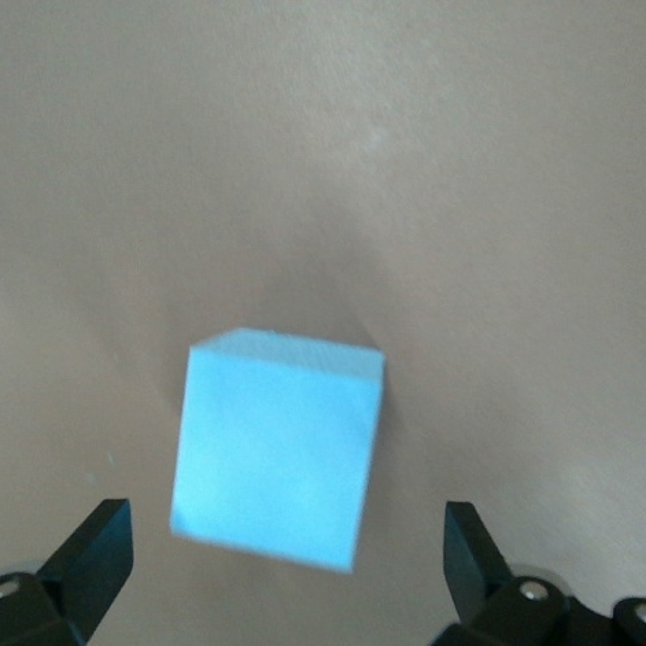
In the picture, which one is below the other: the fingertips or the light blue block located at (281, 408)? the fingertips
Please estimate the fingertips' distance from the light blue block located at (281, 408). 0.040m
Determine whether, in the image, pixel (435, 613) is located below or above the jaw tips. below
